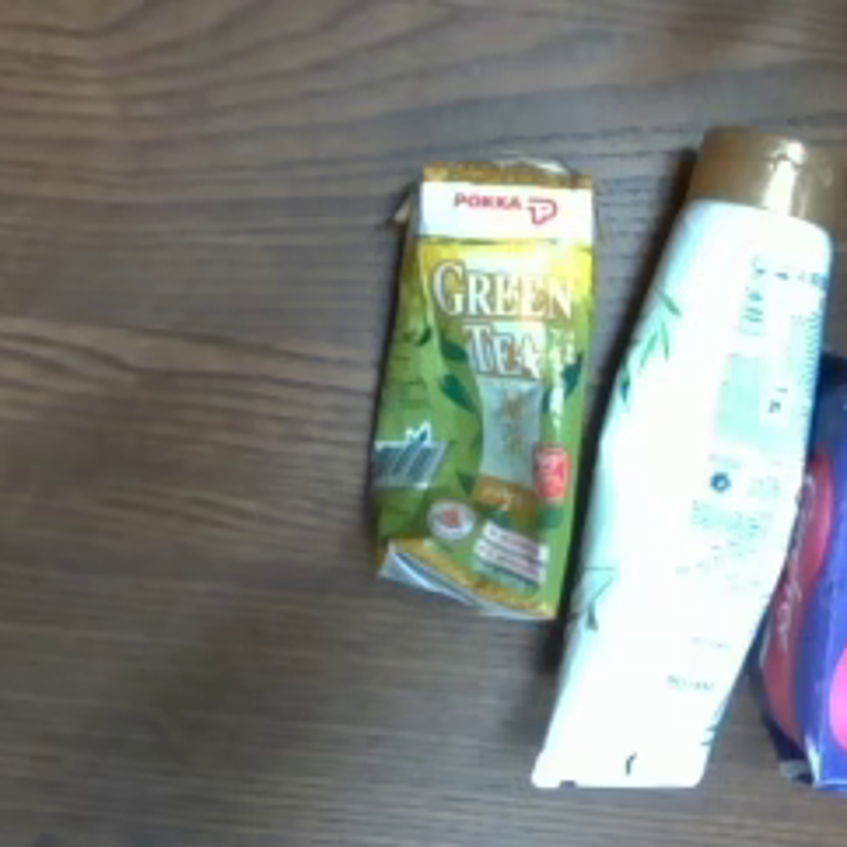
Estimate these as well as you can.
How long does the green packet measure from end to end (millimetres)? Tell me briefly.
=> Approximately 128 mm.
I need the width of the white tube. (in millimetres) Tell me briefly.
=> About 61 mm.
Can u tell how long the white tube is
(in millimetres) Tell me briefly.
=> Looks like 206 mm.
